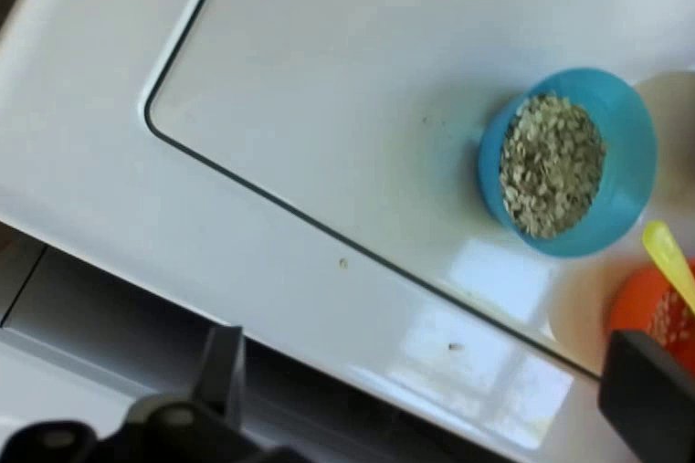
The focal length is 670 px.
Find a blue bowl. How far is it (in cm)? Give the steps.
Position in the image: (628, 158)
Opposite edges: (494, 218), (648, 113)
Size in pixels = √((648 − 494)² + (218 − 113)²) = 186 px
Physical size ≈ 12.6 cm
Depth = focal length × physical size ÷ size in pixels = 670 × 12.6 ÷ 186 = 45.4 cm
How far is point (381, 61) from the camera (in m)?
0.43
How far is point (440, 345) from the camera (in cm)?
46.6
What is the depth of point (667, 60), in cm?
49.0
